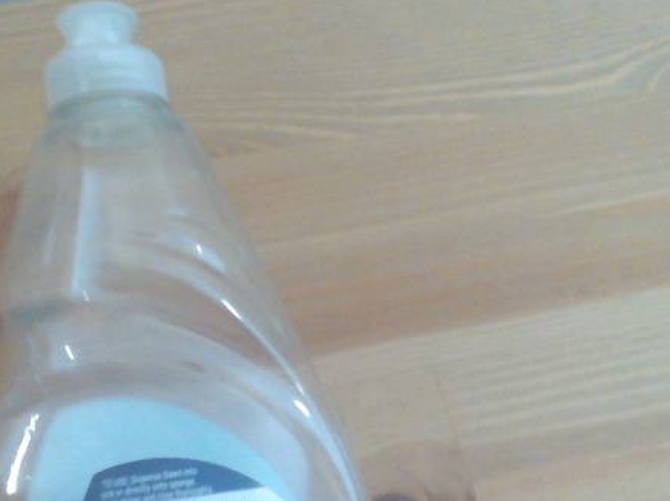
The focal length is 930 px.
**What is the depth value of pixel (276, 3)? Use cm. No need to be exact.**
39

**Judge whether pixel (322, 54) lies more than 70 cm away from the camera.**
No.

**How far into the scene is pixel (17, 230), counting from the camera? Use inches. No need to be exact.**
13

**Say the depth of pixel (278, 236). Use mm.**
334

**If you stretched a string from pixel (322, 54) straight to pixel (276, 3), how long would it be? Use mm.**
32

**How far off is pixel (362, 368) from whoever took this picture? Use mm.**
312

